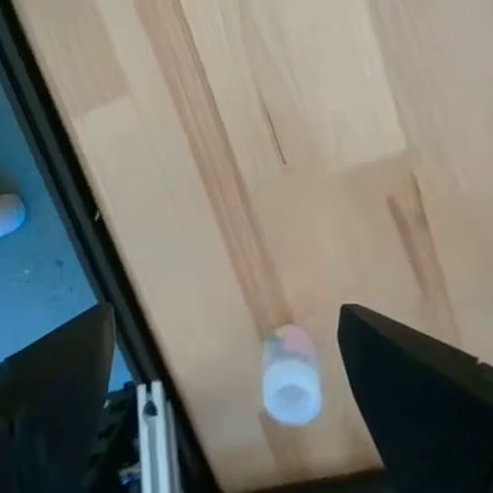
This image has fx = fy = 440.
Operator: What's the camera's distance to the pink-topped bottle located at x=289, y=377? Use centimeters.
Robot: 24.3 cm
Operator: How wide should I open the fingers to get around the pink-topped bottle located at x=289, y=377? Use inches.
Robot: 1.3 in
